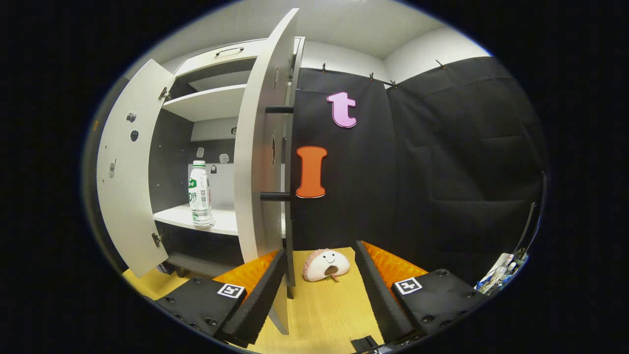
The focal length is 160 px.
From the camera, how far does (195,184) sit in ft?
1.07

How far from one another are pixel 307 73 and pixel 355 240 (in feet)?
4.42

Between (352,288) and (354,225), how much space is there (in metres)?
0.48

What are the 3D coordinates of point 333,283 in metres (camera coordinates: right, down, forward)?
(0.077, 0.491, 0.523)

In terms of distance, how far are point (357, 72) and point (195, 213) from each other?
5.213 ft

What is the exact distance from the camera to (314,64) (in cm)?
94.8

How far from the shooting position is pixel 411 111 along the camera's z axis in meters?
0.87

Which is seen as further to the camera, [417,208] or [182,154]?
[417,208]

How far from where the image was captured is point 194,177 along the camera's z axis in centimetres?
32.7

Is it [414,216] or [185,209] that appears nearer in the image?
[185,209]

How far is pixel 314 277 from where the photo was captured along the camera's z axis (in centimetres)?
52.6

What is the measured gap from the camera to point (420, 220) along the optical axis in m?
0.79

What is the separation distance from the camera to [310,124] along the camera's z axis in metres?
0.87

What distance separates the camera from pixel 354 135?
92.4 centimetres

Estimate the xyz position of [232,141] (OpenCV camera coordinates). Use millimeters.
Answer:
(-376, -201, 620)

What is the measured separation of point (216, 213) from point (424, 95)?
4.702 ft

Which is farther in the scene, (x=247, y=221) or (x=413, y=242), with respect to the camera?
(x=413, y=242)
